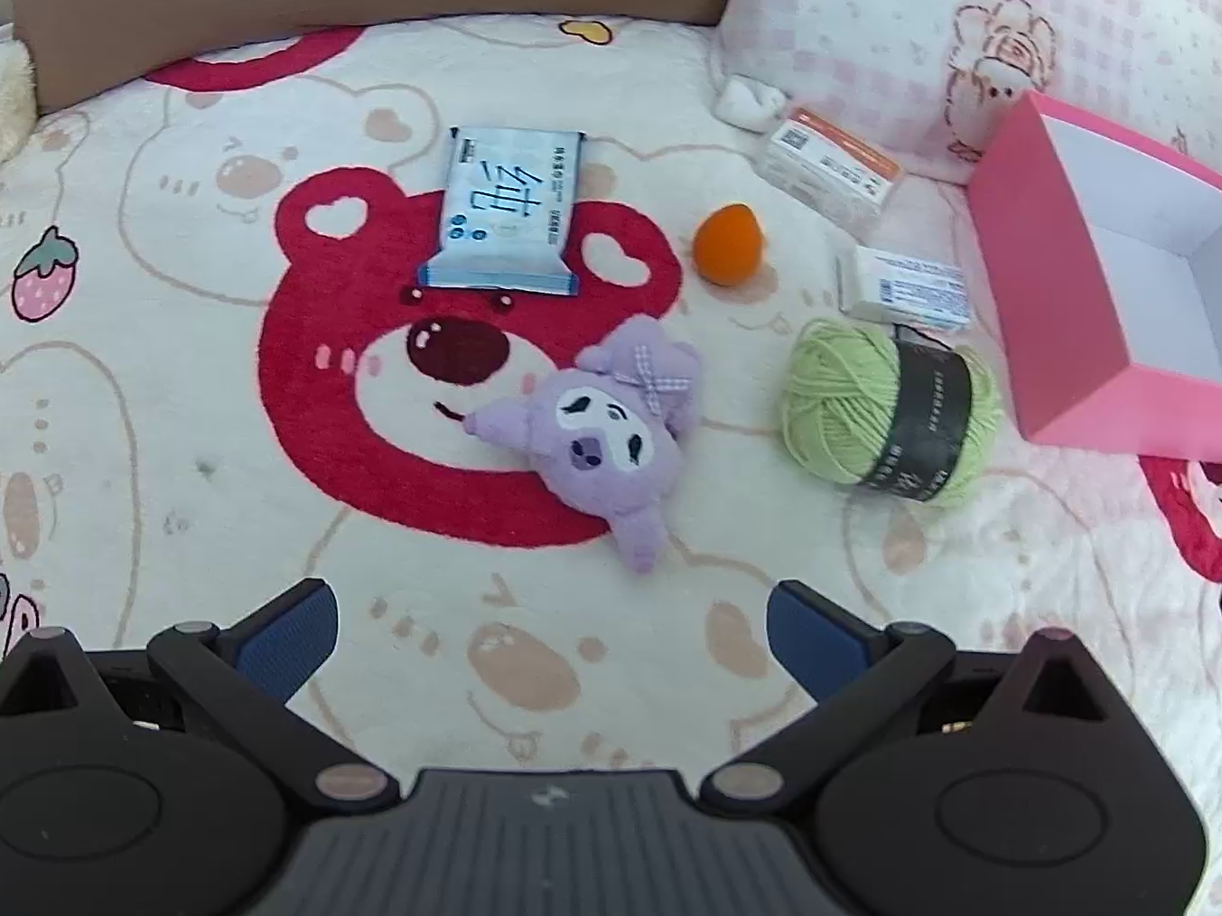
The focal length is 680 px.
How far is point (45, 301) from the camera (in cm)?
35.5
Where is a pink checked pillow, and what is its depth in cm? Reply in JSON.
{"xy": [902, 4], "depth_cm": 33.5}
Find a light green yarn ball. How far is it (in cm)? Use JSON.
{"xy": [837, 399], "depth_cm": 28.5}
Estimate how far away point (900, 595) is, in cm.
30.4
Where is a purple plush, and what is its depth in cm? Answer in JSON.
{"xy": [596, 428], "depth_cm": 30.3}
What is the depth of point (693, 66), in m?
0.432
